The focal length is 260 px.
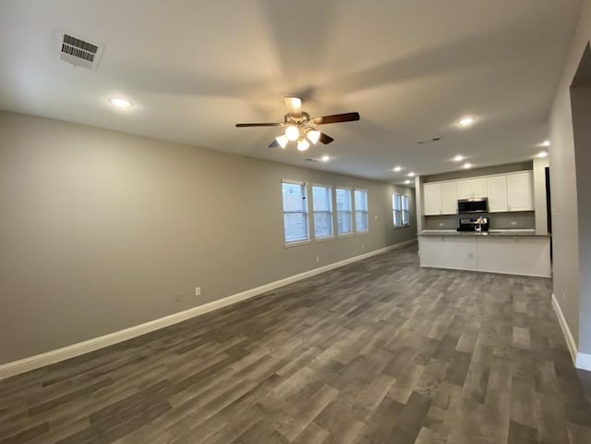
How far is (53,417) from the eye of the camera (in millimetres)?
2018

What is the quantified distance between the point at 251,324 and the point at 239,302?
1.07 m

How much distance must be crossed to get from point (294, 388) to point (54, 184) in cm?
333

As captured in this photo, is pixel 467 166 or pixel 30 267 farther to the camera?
pixel 467 166

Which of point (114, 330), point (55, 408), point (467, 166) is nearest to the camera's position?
point (55, 408)

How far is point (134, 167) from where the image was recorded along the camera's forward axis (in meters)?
3.45

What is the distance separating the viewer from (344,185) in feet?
24.8

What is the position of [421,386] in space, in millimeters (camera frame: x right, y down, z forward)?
(1043, 1356, 2119)

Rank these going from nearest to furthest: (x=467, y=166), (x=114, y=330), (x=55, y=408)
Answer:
(x=55, y=408)
(x=114, y=330)
(x=467, y=166)

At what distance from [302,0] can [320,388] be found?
2751 millimetres

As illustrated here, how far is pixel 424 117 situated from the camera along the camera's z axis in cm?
326

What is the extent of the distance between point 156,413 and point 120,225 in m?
2.29

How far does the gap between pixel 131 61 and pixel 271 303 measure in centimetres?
365

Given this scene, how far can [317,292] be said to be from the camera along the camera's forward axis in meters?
4.87

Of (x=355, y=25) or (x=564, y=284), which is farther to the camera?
(x=564, y=284)

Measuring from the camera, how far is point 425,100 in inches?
109

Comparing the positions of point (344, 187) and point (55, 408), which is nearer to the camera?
point (55, 408)

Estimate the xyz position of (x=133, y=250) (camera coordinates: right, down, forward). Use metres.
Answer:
(-2.16, 0.38, 3.42)

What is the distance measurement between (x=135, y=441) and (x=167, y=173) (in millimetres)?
3098

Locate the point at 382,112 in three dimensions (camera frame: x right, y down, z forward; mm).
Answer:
(1031, -1293, 3025)

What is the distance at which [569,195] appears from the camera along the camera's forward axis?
7.71 ft

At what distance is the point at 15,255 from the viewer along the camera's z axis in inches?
104

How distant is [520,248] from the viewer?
5.35 meters
